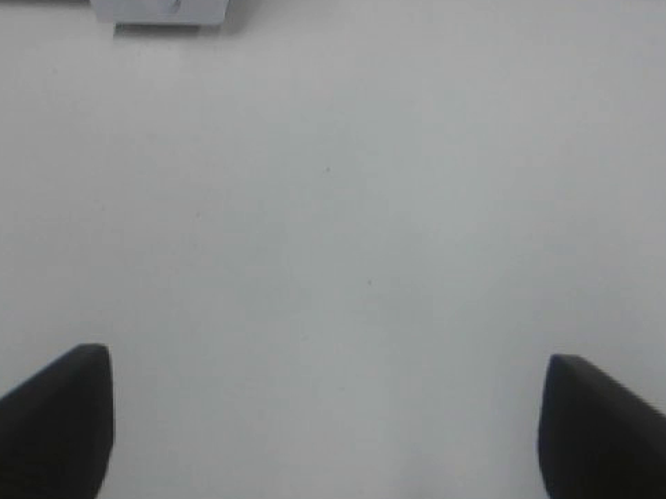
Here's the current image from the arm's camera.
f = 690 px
Let me know the depth of pixel (x=104, y=97).
(1) 48 cm
(2) 94 cm
Answer: 1
Which one is deeper in the image, pixel (x=477, y=472) or pixel (x=463, y=13)?
(1) pixel (x=463, y=13)
(2) pixel (x=477, y=472)
Answer: 1
How far is pixel (x=8, y=32) from where the picture was taken?
(1) 51 cm
(2) 145 cm
(3) 86 cm
(4) 244 cm
Answer: 1
Work out how far pixel (x=248, y=410) is from the camera's viewpoint.
(1) 102 cm
(2) 21 cm
(3) 60 cm
(4) 36 cm
Answer: 4
What's the as-the-crow-flies distance from pixel (x=248, y=410) to pixel (x=79, y=26)?
(1) 60 cm
(2) 33 cm
Answer: 2
If you measured straight from pixel (x=104, y=97) to pixel (x=463, y=13) with a ruler, what would you get?
(1) 16 cm
(2) 9 cm
(3) 5 cm
(4) 27 cm
Answer: 4
I want to know how far pixel (x=355, y=379) is from the camera.
(1) 11 cm
(2) 20 cm
(3) 37 cm
Answer: 3
